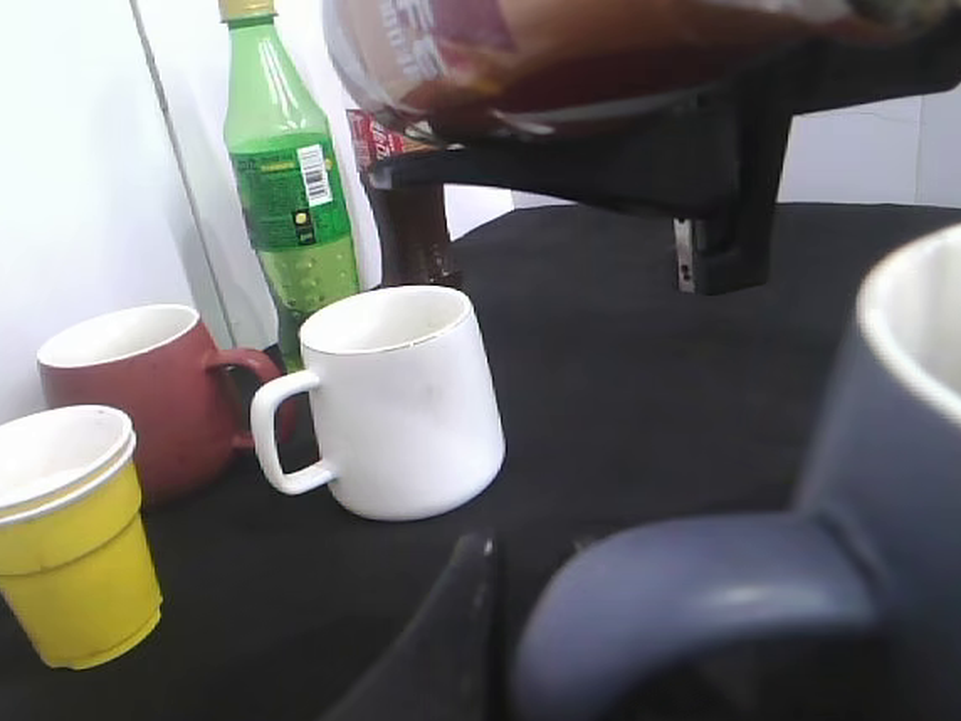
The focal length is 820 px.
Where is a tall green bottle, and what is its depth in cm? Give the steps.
Position in the image: (283, 177)
Edge pixels: (237, 190), (336, 166)
Size in the image = √((336 - 237)² + (190 - 166)²) = 102 px
Physical size ≈ 5.9 cm
Distance = focal length · physical size / size in the image = 820 · 5.9 / 102 = 47.4 cm
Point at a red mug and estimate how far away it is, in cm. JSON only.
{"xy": [150, 394], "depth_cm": 40.0}
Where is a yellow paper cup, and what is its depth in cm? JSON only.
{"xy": [66, 538], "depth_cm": 29.5}
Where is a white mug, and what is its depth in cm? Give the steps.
Position in the image: (395, 405)
Edge pixels: (254, 433), (493, 386)
Size in the image = √((493 - 254)² + (433 - 386)²) = 244 px
Physical size ≈ 11.1 cm
Distance = focal length · physical size / size in the image = 820 · 11.1 / 244 = 37.3 cm
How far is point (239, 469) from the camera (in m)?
0.442
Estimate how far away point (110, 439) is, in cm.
32.7
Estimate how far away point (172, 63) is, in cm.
53.0
